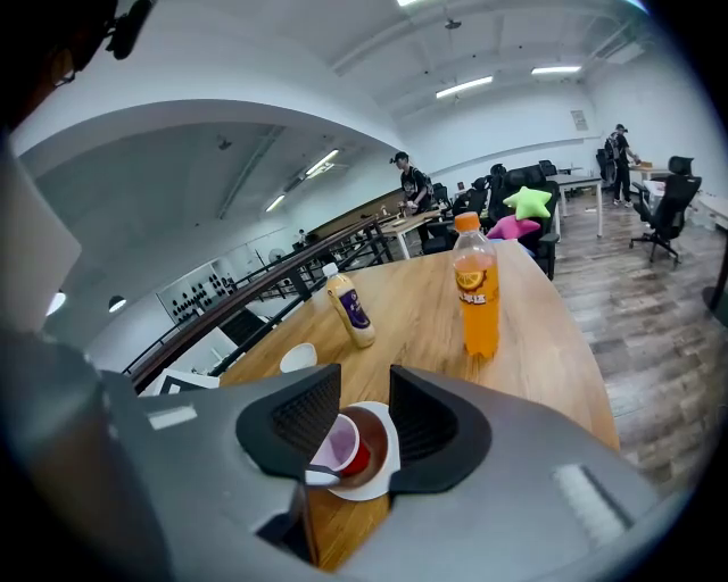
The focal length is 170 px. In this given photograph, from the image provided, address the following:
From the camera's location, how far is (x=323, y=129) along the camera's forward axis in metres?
1.526

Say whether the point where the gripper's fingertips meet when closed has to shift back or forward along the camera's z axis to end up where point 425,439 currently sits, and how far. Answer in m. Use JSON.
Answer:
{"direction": "back", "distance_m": 0.045}

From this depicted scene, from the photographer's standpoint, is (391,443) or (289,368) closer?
(391,443)

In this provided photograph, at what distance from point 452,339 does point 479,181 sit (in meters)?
1.976

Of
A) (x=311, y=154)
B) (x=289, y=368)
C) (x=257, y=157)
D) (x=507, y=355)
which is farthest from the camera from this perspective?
(x=311, y=154)

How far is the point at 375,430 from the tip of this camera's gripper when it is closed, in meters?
0.180

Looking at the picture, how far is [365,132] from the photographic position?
6.757 ft

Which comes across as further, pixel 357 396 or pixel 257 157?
pixel 257 157

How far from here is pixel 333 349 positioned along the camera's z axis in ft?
1.522

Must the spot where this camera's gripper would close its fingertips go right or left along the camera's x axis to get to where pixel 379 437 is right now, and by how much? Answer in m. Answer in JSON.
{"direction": "right", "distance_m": 0.030}

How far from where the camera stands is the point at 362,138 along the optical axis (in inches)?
84.17

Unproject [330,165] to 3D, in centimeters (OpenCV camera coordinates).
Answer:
(-95.7, -351.7, 441.4)

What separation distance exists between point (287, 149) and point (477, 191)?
14.437 feet

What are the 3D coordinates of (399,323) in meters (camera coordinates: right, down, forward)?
(0.100, 0.105, 0.458)

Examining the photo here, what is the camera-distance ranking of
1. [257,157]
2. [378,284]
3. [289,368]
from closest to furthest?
[289,368] → [378,284] → [257,157]

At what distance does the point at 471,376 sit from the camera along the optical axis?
0.796 feet

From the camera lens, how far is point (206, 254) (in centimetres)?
471.9

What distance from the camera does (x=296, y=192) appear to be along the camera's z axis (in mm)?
5831

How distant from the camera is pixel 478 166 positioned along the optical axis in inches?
146.51

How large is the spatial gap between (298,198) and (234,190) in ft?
7.976

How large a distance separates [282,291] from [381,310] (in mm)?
4310

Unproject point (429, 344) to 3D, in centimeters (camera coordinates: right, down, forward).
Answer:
(14.4, 13.0, 34.9)

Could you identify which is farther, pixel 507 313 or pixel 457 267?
pixel 507 313

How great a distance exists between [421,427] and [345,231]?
1527 mm

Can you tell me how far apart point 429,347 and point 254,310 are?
6001mm

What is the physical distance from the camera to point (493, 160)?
3.437 meters

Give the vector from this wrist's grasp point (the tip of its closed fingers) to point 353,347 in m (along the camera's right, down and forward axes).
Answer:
(-0.020, 0.113, 0.337)
